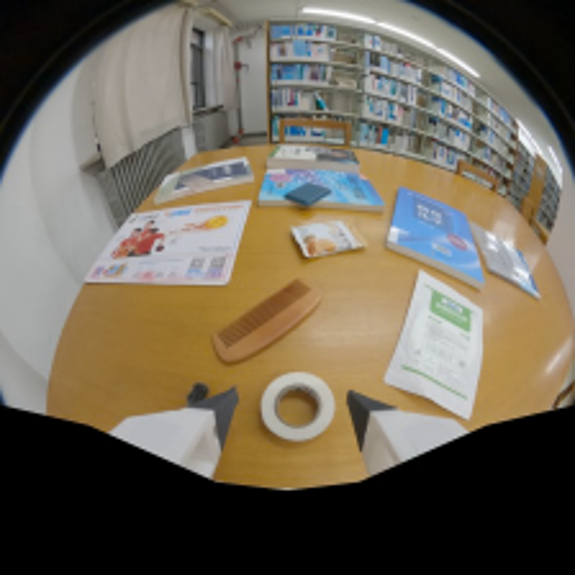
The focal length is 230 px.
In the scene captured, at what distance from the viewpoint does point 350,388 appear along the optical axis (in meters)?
0.201

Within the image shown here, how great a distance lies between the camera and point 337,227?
0.354m

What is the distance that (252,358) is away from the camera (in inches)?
8.83

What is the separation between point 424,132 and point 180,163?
275.4cm

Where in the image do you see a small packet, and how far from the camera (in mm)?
(327, 237), 335 mm

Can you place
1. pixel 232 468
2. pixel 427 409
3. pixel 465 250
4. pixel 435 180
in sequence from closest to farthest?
pixel 232 468
pixel 427 409
pixel 465 250
pixel 435 180

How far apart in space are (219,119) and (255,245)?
374.3 cm

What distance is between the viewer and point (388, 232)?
0.369 metres

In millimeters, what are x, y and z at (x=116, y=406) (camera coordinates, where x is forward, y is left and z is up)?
(172, 198, -137)

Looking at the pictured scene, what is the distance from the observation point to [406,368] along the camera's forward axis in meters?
0.206

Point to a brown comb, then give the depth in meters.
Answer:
(265, 322), 0.246 meters

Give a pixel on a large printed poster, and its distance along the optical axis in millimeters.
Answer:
(170, 242), 352 millimeters

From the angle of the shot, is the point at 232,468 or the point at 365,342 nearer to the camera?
the point at 232,468

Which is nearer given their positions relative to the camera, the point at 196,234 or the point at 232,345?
the point at 232,345

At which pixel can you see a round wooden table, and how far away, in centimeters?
(116, 347), 22.1 centimeters

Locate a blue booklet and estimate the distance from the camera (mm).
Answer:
(435, 234), 353 mm

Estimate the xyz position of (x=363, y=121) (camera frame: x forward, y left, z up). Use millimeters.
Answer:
(1749, -790, 1752)

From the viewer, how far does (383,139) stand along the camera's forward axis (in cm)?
181.7

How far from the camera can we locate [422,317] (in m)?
0.248

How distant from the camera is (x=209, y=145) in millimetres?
2544

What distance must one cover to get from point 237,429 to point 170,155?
2.263m

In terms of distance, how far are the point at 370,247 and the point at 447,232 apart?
20.3 cm
